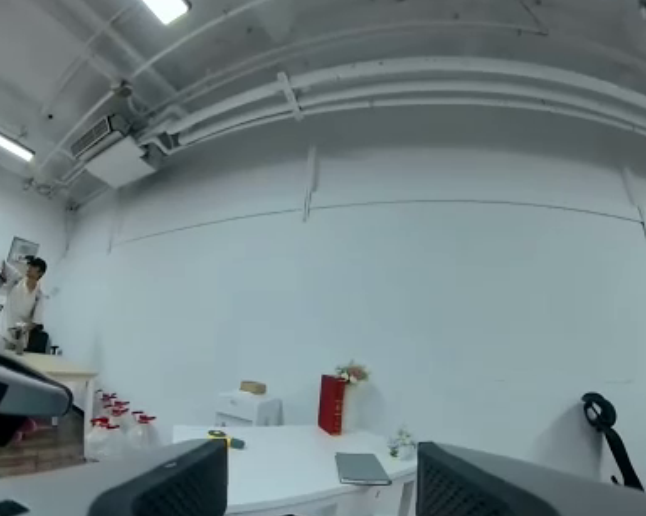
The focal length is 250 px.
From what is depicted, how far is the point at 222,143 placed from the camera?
8.771 feet

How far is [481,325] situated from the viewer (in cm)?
127.3

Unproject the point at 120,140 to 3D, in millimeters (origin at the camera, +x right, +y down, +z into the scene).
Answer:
(-2045, -1319, 2203)

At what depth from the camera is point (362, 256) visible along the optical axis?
65.33 inches

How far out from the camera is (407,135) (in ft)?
6.543

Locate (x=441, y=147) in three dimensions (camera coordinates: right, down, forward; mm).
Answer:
(895, -882, 1862)

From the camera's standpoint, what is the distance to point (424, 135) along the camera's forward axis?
1.953 meters

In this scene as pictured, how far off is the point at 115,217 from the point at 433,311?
12.780 ft

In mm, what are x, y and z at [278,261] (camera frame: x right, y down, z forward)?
(-320, 19, 1832)

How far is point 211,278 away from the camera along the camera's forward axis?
6.468 feet

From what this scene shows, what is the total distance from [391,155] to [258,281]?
1.388 m

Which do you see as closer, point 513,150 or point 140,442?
point 140,442

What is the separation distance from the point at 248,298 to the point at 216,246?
0.614m

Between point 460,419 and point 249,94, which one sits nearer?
point 460,419

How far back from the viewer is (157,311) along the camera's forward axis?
80.22 inches

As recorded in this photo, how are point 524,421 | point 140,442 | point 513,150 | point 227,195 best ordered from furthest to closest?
point 227,195
point 513,150
point 140,442
point 524,421

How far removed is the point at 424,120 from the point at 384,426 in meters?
2.321

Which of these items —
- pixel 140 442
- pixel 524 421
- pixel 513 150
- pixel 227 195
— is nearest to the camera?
pixel 524 421

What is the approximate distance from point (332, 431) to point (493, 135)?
2.375 metres

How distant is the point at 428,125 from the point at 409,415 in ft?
7.113

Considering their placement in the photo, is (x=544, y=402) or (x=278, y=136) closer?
(x=544, y=402)

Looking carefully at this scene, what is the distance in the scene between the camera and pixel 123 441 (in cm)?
117.5

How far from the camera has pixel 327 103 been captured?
1806mm
